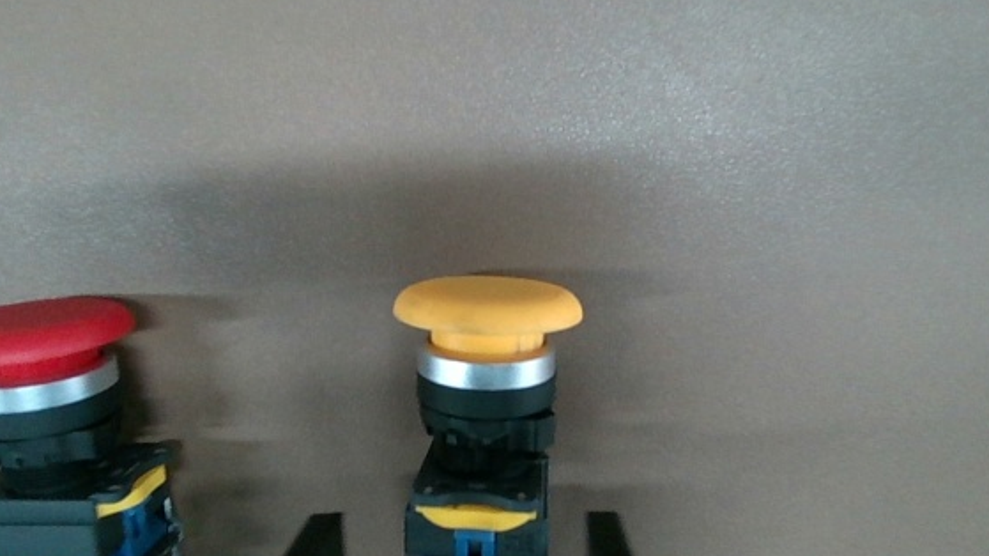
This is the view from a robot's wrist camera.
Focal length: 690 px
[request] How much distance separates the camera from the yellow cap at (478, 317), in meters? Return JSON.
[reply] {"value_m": 0.138}
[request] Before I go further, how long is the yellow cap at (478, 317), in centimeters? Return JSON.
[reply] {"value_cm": 3.8}
